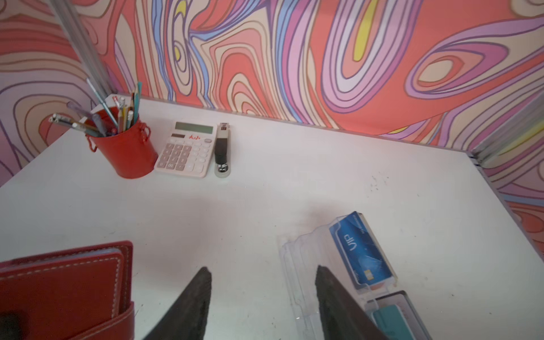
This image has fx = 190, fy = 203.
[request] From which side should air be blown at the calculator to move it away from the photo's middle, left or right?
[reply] right
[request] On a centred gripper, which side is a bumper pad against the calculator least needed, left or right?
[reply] right
